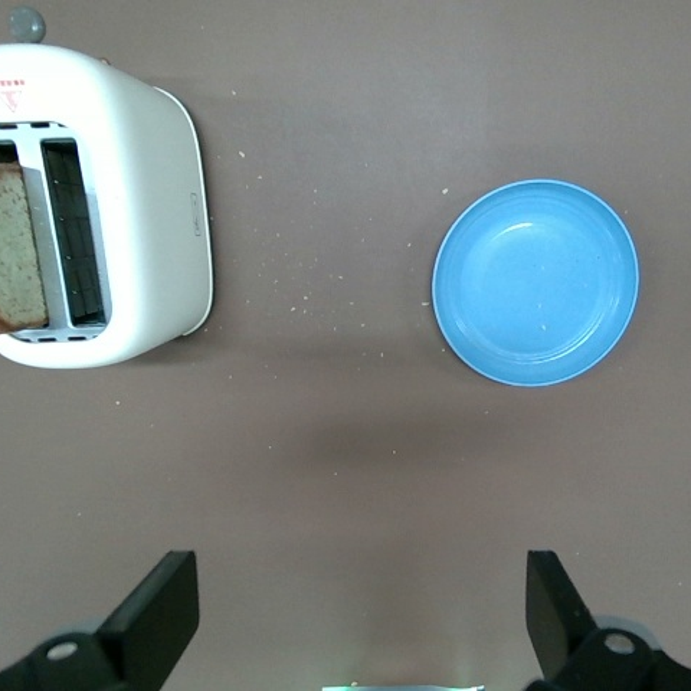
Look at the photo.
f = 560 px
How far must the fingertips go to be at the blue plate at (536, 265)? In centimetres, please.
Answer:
43.4 cm
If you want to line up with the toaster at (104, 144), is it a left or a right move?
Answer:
Left
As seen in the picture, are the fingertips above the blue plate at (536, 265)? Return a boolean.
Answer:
False
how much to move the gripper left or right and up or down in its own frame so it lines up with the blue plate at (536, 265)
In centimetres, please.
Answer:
14.4 cm right and 11.3 cm up
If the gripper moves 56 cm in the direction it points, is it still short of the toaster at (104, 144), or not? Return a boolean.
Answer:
False
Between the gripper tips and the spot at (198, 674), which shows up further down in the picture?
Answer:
The spot at (198, 674)
